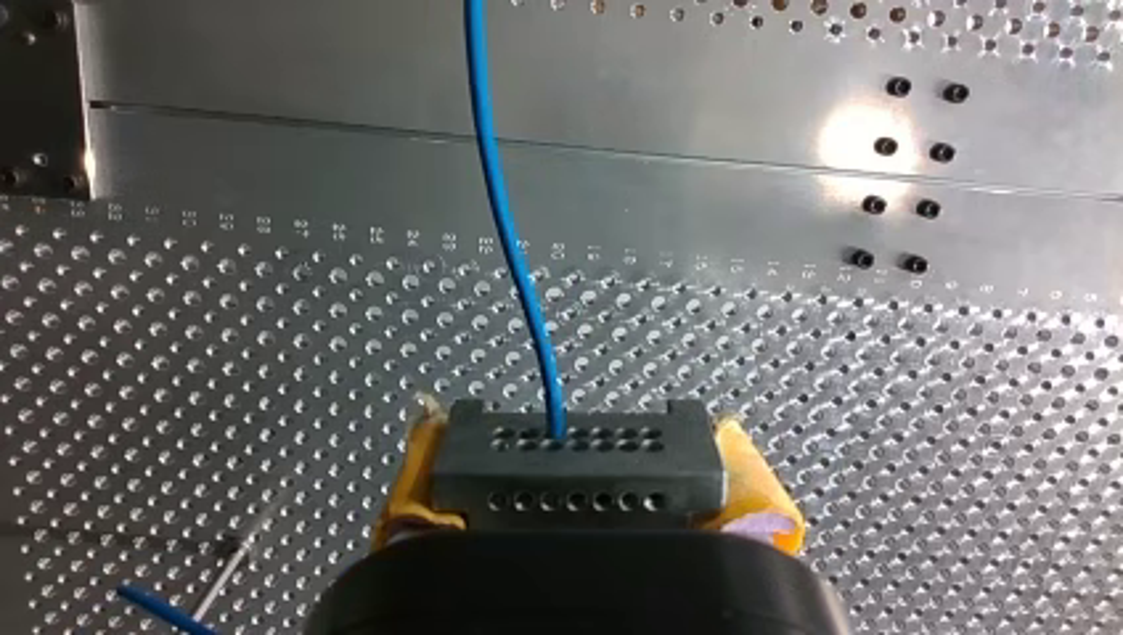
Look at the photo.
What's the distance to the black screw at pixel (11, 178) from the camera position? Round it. 42 cm
